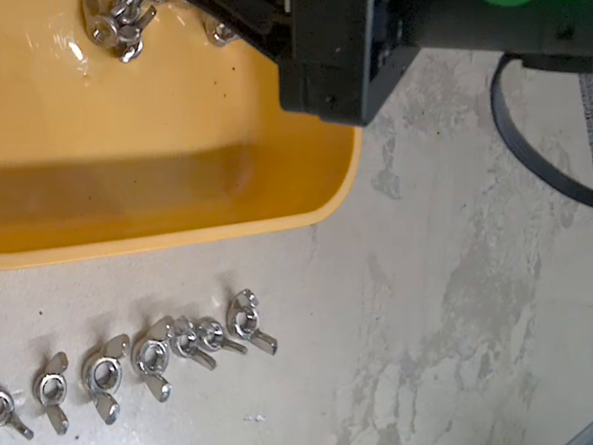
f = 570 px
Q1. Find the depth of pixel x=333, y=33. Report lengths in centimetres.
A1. 16.4 cm from the camera.

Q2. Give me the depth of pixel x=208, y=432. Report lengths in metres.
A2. Close to 0.314 m.

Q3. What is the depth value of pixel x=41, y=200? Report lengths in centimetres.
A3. I'd say 24.8 cm.

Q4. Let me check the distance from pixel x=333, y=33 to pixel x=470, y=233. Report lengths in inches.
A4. approx 15.0 in

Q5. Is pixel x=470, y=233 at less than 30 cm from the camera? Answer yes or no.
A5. no

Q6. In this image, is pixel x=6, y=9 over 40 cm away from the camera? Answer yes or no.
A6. no

